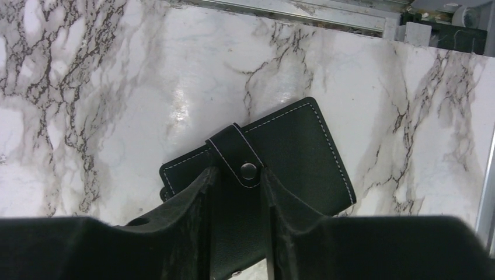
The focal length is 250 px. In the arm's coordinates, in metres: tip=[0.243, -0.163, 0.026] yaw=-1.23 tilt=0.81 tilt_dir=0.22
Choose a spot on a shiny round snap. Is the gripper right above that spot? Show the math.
Shiny round snap: pixel (248, 168)
Spot straight below the gripper: (239, 172)
Gap right in the picture ≈ 0.005 m
Gap up in the picture ≈ 0.002 m
Picture right, in the arm's axes = (cos(yaw), sin(yaw)) = (cos(-1.23), sin(-1.23)) = (0.334, -0.942)
Picture up, in the arm's axes = (-sin(yaw), cos(yaw)) = (0.942, 0.334)
Move = gap right × picture right + gap up × picture up = 0.005 × (0.334, -0.942) + 0.002 × (0.942, 0.334) = (0.004, -0.004) m
Goal = tip + move = (0.243, -0.163) + (0.004, -0.004) = (0.247, -0.167) m
Length of the move = √(0.004² + (-0.004)²) = 0.006 m
Lined up (within 0.02 m)? 0.006 < 0.02, so yes
